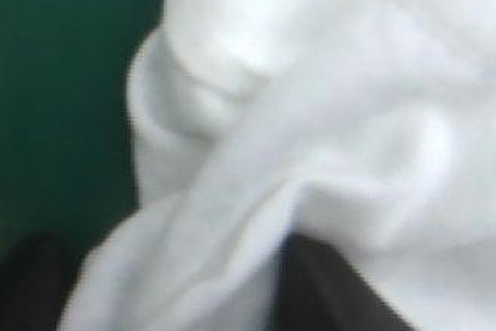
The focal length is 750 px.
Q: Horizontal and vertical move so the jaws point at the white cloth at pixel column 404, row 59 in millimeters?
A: right 32 / up 37
